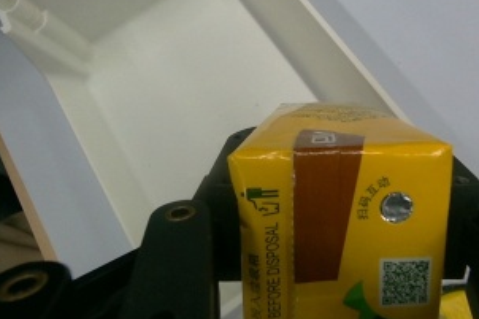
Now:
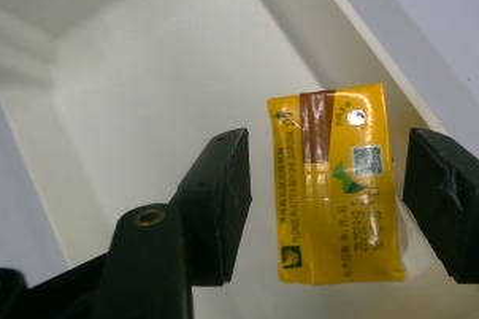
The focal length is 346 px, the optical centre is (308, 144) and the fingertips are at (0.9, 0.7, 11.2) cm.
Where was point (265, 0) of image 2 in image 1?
[254, 15]
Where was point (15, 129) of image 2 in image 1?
[65, 107]
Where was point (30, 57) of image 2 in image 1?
[74, 55]
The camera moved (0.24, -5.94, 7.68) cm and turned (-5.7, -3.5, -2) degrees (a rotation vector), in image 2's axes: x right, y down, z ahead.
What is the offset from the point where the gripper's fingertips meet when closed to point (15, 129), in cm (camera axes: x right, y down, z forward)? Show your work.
Same point in image 1: (65, 107)
Lens distortion: small
With the camera's turn undone = (65, 107) rotated by (5.7, 3.5, 2) degrees = (94, 66)
Shift in x = 94 − 15 = 79 px
Pixels from centre = 94 − 308 = -214 px
Depth = (focal length × move right − pixels from centre × move ahead) ÷ shift = (346 × 0.24 − (-214) × 7.68) ÷ 79 = (83.04 − (-1643.52)) ÷ 79 = 1726.56 ÷ 79 = 21.9 cm
Right of the camera ≈ -18.8 cm
Down from the camera ≈ -0.9 cm
From the fingertips = (right, down, depth) − fingertips = (-18.8, -0.9, 21.9) − (0.9, 0.7, 11.2) = (-19.7, -1.6, 10.7) cm
Would the fingertips close on that exact spot? no
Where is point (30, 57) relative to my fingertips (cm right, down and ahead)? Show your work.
Same point in image 1: (74, 55)
Lens distortion: small
With the camera's turn undone = (74, 55) rotated by (5.7, 3.5, 2) degrees = (101, 14)
Shift in x = 101 − 30 = 71 px
Pixels from centre = 101 − 308 = -207 px
Depth = (focal length × move right − pixels from centre × move ahead) ÷ shift = (346 × 0.24 − (-207) × 7.68) ÷ 71 = (83.04 − (-1589.76)) ÷ 71 = 1672.8 ÷ 71 = 23.6 cm
Right of the camera ≈ -19.2 cm
Down from the camera ≈ -5.9 cm
From the fingertips = (right, down, depth) − fingertips = (-19.2, -5.9, 23.6) − (0.9, 0.7, 11.2) = (-20.1, -6.6, 12.4) cm
Would the fingertips close on that exact spot? no
